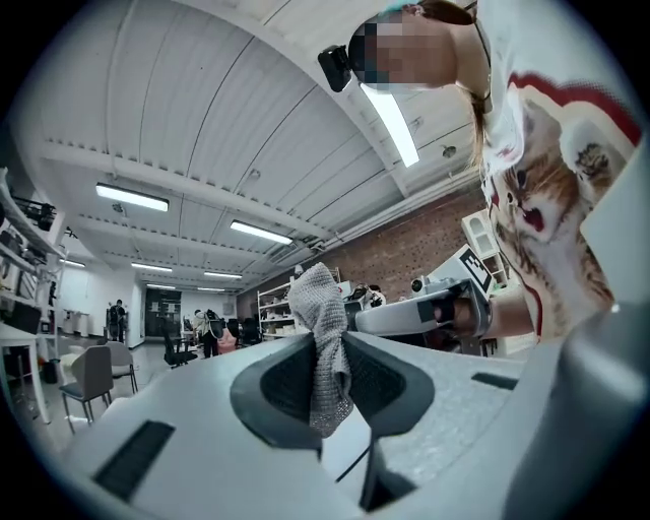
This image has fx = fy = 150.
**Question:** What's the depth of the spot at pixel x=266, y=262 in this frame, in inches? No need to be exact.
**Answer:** Depth: 181 in.

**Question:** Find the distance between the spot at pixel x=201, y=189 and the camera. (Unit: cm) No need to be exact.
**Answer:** Somewhere near 172 cm.

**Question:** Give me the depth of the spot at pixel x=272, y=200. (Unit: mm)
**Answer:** Depth: 2540 mm.

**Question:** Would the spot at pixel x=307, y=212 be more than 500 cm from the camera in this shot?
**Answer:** no

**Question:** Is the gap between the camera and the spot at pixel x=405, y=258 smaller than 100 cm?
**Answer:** no

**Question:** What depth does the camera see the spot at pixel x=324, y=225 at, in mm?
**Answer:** Depth: 3867 mm.

